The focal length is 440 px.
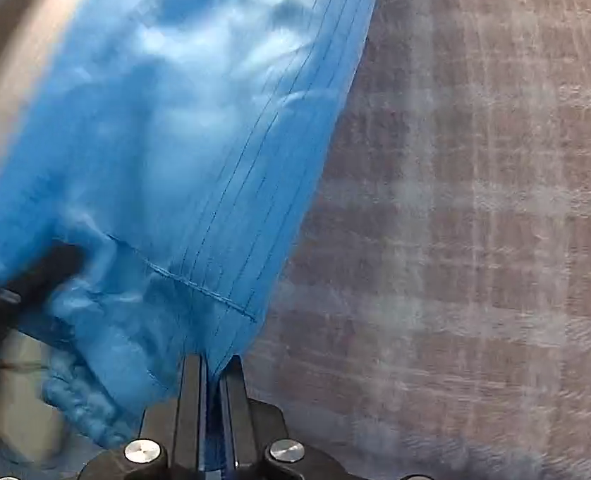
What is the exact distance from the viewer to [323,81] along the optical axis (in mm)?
154

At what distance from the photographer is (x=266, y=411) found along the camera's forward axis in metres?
0.101

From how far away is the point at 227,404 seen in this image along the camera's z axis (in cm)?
10.3

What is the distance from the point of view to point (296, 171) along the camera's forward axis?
5.79 inches

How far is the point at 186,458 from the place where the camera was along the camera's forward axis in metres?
0.078

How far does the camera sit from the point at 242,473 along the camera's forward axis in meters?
0.078
